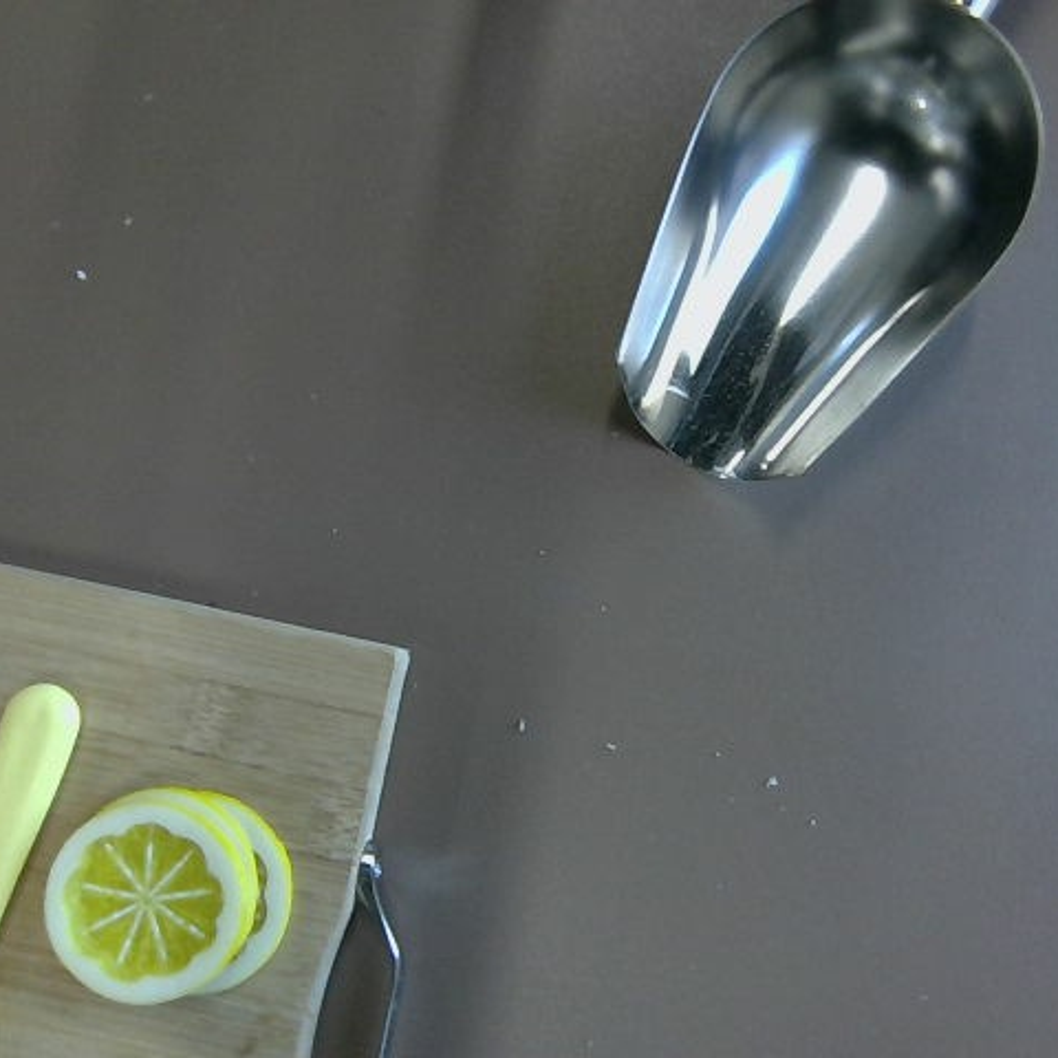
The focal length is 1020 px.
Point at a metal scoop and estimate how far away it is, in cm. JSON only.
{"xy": [854, 181], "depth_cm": 30.6}
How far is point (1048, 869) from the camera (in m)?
0.313
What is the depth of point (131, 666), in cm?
31.0
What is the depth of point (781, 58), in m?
0.296
